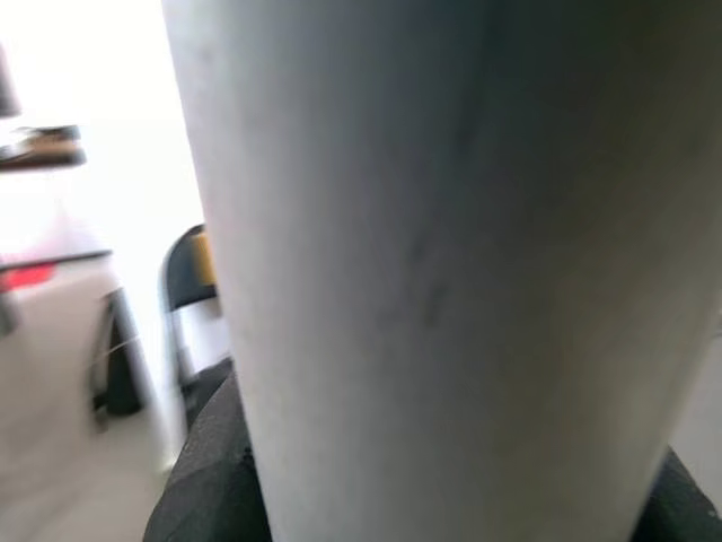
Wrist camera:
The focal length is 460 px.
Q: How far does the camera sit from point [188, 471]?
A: About 0.064 m.
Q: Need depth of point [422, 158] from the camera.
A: About 0.041 m.
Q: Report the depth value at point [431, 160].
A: About 0.041 m.
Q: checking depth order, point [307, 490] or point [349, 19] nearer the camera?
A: Point [349, 19].
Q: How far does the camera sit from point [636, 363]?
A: About 0.051 m.
